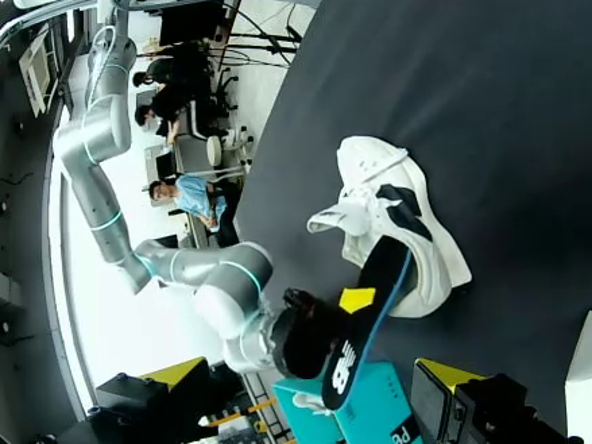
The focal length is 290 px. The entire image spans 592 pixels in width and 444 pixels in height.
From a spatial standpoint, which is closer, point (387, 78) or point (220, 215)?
point (387, 78)

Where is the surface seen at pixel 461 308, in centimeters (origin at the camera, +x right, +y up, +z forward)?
(23.4, -11.7, 34.0)

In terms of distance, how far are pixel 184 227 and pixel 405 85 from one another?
3559 millimetres

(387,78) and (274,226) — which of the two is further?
(274,226)

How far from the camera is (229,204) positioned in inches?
100.80

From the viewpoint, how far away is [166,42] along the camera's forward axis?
3.034 ft

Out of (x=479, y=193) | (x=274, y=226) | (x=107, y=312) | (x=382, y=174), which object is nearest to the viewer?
(x=479, y=193)

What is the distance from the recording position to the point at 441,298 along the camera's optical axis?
12.04 inches

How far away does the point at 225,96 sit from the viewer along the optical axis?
11.389 ft

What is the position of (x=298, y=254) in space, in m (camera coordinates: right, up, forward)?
(0.007, -0.086, 0.757)

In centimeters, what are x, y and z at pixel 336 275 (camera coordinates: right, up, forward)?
(8.9, -11.8, 61.5)

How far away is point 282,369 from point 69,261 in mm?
3818

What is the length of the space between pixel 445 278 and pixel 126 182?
4157 millimetres

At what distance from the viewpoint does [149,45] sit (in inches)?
117.75

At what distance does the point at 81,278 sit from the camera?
2.771 meters

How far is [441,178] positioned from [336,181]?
9.41 inches

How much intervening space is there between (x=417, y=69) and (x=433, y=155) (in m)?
0.128

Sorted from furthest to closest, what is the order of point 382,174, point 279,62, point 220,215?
point 220,215, point 279,62, point 382,174

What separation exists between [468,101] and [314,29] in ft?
1.240

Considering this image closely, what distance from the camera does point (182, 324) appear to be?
3.002 meters

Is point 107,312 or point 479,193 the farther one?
point 107,312

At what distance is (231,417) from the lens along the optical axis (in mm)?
1885

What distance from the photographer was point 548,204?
21.6cm
